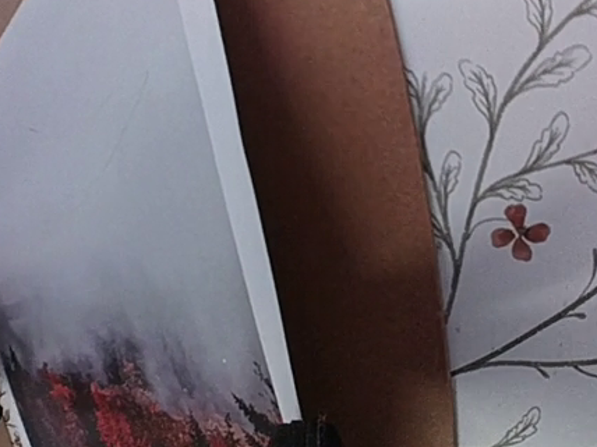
Input: Say whether the brown backing board near (313, 148) is located less than 5.1 centimetres from the camera that shot this. Return JSON.
Output: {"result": false}
Input: how far is the point at (269, 287) from the brown backing board near (313, 148) in real life
(Unit: cm) Return JSON.
Output: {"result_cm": 4.0}
Input: What depth would a depth sensor at the camera report for the point at (322, 59), in cm? Return JSON.
Output: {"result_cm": 11.7}
Input: Which has the larger depth value, the point at (21, 99) or the point at (269, 287)? Return JSON.
Output: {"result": "point at (21, 99)"}
Input: what is distance of the point at (481, 435) to the camera
(Unit: cm) Return JSON.
Output: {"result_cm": 10.3}
Input: What distance is there between the point at (359, 85) and the point at (21, 99), in cm? Return JSON.
Output: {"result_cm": 20.1}
